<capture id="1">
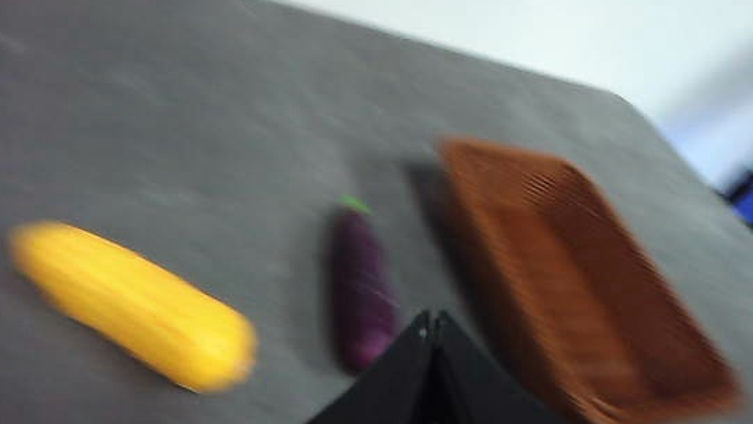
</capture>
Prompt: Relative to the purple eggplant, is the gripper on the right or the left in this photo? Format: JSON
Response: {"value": "right"}

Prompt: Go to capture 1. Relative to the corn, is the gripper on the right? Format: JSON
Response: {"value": true}

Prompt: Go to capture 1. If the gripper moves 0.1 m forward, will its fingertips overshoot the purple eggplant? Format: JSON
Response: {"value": false}

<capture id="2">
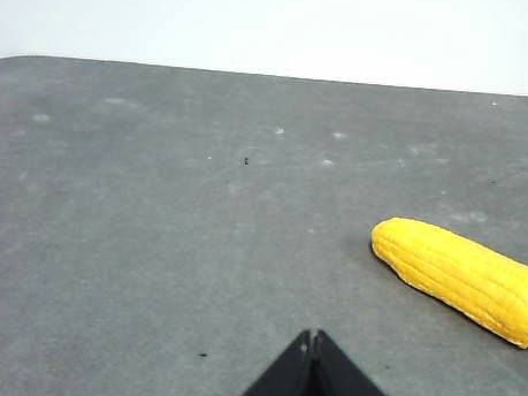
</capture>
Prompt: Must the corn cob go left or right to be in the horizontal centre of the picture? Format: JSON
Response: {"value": "left"}

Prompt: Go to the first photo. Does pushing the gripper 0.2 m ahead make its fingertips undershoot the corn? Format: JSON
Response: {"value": false}

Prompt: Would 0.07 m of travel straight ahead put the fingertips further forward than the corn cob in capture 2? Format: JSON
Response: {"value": false}

